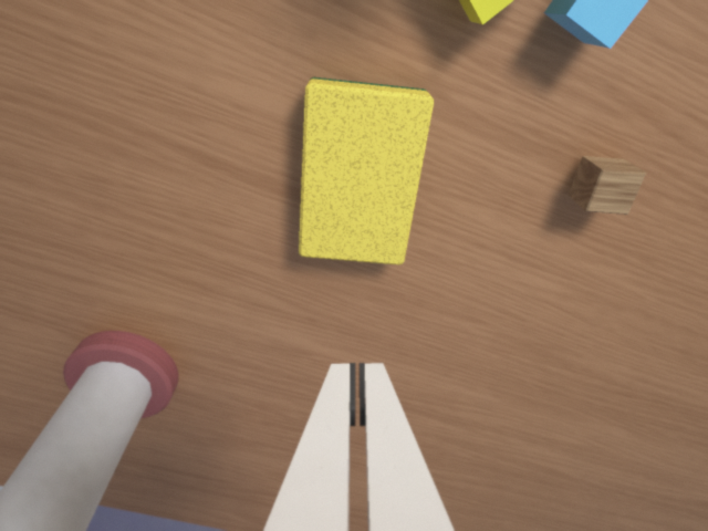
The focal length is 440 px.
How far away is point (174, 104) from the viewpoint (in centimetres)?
27.5

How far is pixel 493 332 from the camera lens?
0.372m

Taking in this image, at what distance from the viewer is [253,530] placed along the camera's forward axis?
0.532 metres

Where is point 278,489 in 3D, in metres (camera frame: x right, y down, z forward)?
(-0.084, 0.248, 0.489)

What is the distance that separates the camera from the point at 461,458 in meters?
0.461

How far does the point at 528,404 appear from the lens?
1.371 feet

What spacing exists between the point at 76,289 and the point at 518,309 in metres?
0.353

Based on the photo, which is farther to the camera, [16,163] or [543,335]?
[543,335]

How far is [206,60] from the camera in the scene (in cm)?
26.2

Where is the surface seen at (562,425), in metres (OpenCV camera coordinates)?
(0.205, 0.157, 0.434)

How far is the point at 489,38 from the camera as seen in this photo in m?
0.256

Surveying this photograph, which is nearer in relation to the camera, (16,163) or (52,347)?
(16,163)

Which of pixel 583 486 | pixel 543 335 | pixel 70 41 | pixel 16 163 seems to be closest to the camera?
pixel 70 41

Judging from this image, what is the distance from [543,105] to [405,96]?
3.68 inches

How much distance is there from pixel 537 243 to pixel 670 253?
0.103 m

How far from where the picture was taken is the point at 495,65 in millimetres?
264

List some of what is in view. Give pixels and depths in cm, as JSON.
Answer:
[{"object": "block", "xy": [595, 18], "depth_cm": 22.4}, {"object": "sponge", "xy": [361, 168], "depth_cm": 27.1}]

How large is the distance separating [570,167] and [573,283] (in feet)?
0.321
